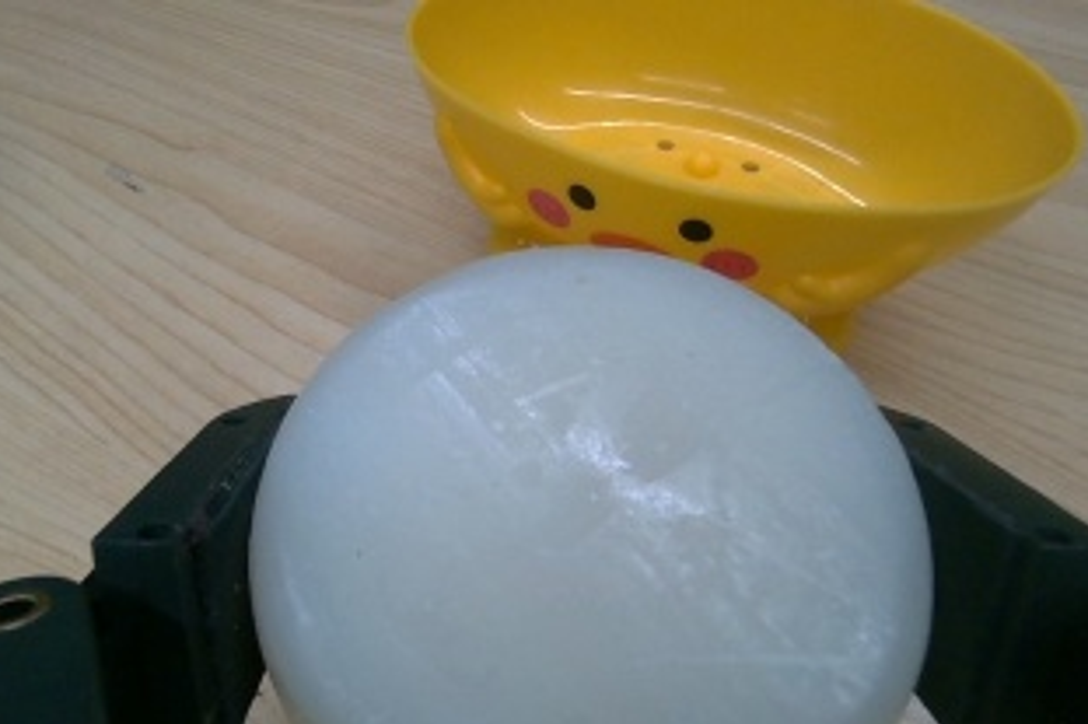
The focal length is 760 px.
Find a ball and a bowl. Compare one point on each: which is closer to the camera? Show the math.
Ball: at (592, 561), depth ≈ 6.3 cm
Bowl: at (750, 141), depth ≈ 18.6 cm
Depths: 6.3 < 18.6
Answer: ball
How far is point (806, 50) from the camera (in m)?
0.170
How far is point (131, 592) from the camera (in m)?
0.066
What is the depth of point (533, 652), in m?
0.060
